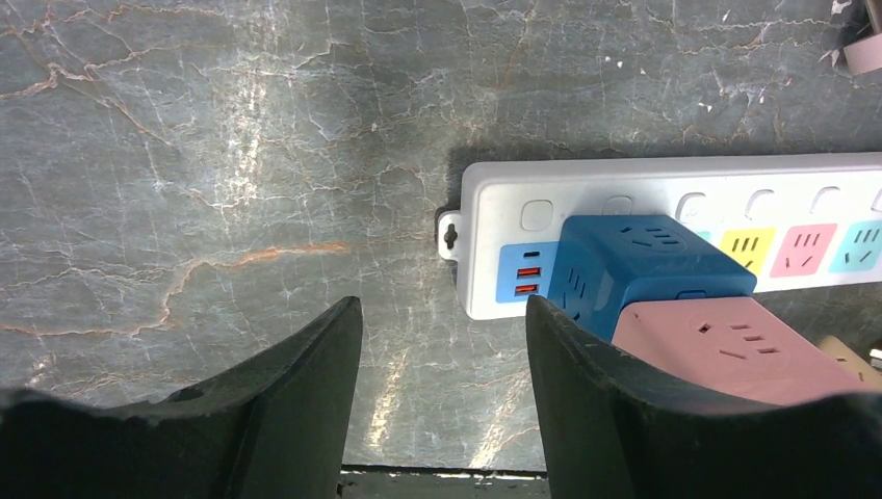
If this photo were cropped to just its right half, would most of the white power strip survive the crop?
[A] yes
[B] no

A

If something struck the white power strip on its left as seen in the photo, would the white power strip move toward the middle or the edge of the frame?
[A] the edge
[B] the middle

A

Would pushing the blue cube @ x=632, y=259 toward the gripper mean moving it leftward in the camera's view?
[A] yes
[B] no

A

